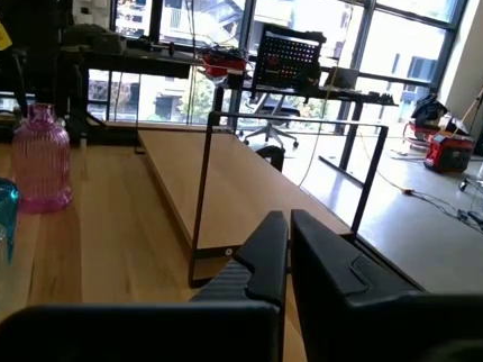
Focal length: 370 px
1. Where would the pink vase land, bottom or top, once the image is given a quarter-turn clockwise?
top
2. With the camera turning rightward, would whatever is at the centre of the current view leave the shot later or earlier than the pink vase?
later
